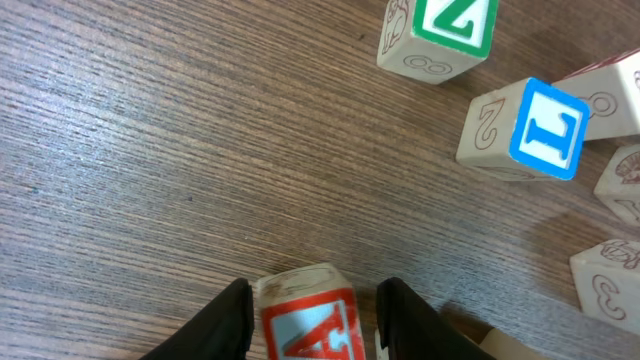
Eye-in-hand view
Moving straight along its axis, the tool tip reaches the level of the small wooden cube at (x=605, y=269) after 4 centimeters.
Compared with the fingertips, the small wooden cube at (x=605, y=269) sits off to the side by 13 centimeters right.
